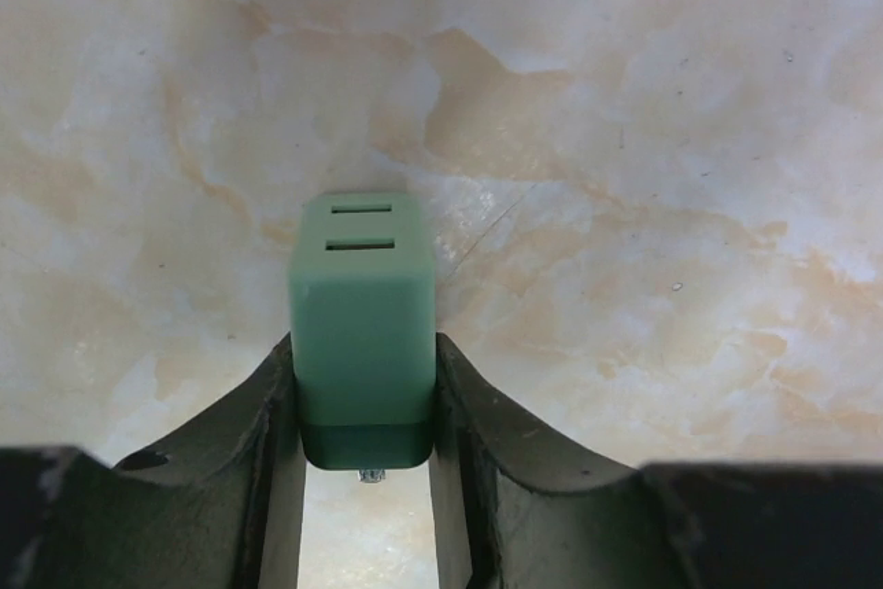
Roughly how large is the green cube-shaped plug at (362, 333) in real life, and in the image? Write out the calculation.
Actual size ≈ 5.6 cm
Edges: (359, 194), (365, 468)
Apparent size = √((365 − 359)² + (468 − 194)²) = 274 px
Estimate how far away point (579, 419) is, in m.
0.170
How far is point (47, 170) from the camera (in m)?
0.127
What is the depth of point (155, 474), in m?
0.065
